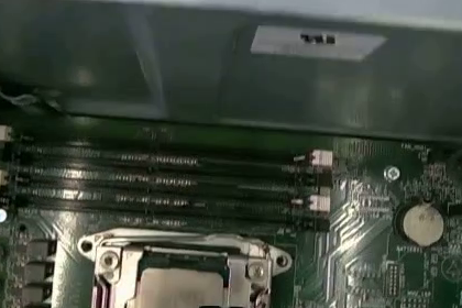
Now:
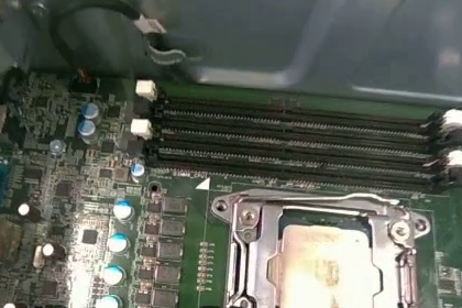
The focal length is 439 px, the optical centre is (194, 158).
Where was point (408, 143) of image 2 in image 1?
[278, 178]
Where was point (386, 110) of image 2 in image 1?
[261, 140]
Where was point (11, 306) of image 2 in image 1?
out of view
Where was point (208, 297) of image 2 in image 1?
out of view
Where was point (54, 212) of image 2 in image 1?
out of view
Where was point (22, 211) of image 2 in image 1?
out of view
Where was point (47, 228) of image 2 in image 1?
out of view
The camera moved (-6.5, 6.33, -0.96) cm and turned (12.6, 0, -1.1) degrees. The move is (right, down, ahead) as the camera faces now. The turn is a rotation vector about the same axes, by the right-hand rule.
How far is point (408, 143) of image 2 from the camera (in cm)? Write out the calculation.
Match in image 1: (278, 178)
Lens distortion: small
With the camera's turn undone = (278, 178) rotated by (-12.6, 0, 1.1) degrees = (280, 279)
Shift in y = 279 − 143 = 136 px
Pixels from centre = 279 − 158 = 121 px
Depth = (focal length × move down − pixels from centre × move ahead) ÷ shift = (439 × 6.33 − 121 × (-0.96)) ÷ 136 = (2778.87 − (-116.16)) ÷ 136 = 2895.03 ÷ 136 = 21.3 cm
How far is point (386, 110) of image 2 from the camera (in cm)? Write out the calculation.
Match in image 1: (261, 140)
Lens distortion: small
With the camera's turn undone = (261, 140) rotated by (-12.6, 0, 1.1) degrees = (261, 239)
Shift in y = 239 − 110 = 129 px
Pixels from centre = 239 − 158 = 81 px
Depth = (focal length × move down − pixels from centre × move ahead) ÷ shift = (439 × 6.33 − 81 × (-0.96)) ÷ 129 = (2778.87 − (-77.76)) ÷ 129 = 2856.63 ÷ 129 = 22.1 cm
